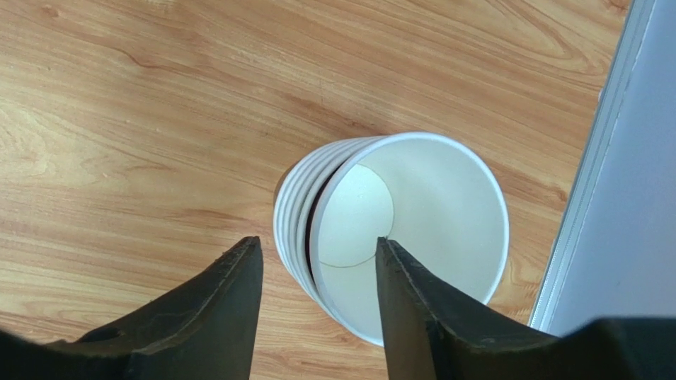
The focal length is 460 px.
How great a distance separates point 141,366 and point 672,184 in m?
0.45

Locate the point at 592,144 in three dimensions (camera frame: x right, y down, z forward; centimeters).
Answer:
(22.1, -3.9, 40.3)

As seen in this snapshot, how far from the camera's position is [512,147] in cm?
37.5

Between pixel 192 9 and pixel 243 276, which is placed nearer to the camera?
pixel 243 276

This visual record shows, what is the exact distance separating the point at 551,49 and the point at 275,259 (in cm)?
27.6

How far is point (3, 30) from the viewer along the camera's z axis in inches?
10.54

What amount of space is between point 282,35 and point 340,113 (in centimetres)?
6.8

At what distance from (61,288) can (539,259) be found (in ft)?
1.20

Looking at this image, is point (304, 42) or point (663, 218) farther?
point (663, 218)

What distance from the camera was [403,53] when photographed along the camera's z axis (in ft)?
1.12

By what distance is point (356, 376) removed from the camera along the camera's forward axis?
357 millimetres

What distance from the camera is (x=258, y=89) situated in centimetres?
31.4

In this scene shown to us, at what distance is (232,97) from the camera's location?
1.015ft

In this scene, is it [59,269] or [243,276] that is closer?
[243,276]

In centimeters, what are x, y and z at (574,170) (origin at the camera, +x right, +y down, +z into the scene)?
(20.0, -1.7, 39.4)

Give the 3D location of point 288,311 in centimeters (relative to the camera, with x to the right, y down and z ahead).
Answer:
(-3.7, 9.0, 33.6)

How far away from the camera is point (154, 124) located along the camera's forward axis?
297mm

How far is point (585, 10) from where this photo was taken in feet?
1.25

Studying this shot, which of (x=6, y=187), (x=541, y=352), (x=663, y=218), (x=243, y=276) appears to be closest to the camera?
(x=541, y=352)

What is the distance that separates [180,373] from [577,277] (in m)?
0.45

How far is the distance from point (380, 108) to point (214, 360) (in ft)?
0.92

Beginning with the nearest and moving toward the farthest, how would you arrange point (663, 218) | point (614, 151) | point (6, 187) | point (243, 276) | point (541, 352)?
point (541, 352)
point (243, 276)
point (6, 187)
point (663, 218)
point (614, 151)

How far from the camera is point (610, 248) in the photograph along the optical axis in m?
0.41
